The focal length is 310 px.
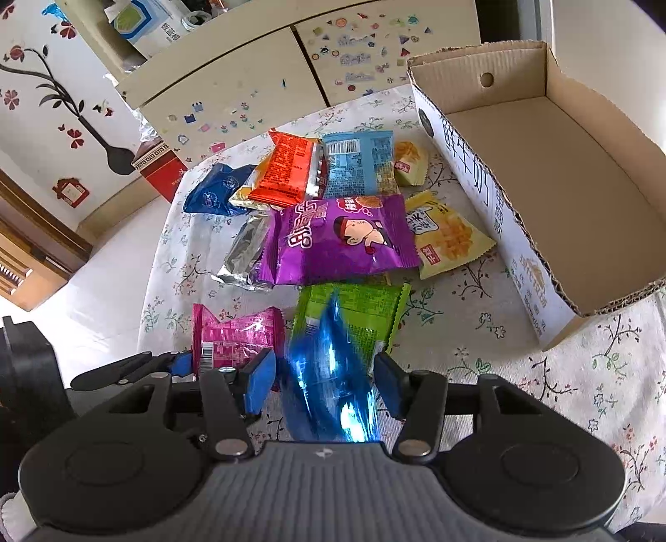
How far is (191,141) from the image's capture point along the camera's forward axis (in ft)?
1.434

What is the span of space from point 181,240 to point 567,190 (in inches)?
17.35

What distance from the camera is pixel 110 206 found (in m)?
1.053

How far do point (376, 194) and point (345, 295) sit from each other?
94mm

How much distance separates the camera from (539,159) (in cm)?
23.2

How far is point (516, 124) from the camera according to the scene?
260mm

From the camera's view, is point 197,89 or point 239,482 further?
point 197,89

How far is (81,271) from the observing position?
111.0cm

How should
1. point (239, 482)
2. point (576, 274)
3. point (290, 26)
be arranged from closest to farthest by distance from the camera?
1. point (239, 482)
2. point (576, 274)
3. point (290, 26)

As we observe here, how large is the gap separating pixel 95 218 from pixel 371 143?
1.352 m

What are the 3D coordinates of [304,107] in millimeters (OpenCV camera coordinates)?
(-30, -269, 416)

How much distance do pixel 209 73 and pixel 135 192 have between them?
2.987 ft

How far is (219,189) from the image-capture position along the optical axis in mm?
321

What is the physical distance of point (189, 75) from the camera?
33.8 centimetres

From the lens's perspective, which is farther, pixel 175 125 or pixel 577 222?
pixel 175 125

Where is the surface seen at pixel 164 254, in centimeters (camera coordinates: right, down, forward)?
(-21.3, -4.0, 37.4)

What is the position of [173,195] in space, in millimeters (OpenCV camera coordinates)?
(-396, -235, 723)

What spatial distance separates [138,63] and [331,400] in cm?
52.3

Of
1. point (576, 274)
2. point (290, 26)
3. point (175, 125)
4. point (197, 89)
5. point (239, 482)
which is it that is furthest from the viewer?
point (175, 125)

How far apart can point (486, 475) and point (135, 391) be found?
8.9 cm

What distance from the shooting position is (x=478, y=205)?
22.3 centimetres

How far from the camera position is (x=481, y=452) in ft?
0.165
